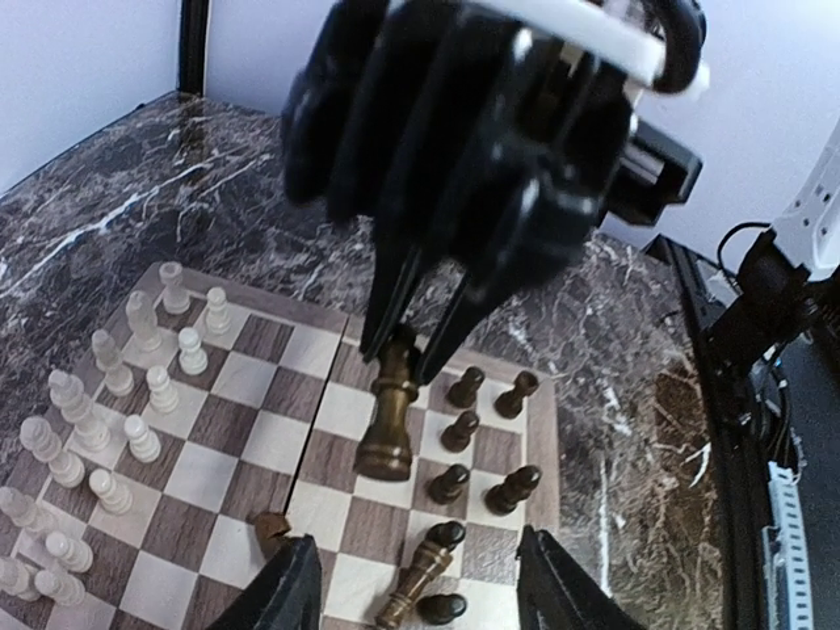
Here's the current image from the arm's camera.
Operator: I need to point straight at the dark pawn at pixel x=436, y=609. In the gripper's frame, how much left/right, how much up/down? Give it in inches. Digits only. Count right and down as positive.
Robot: (0.4, 3.7)
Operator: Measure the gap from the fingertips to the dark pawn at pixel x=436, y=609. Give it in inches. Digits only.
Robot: 4.0
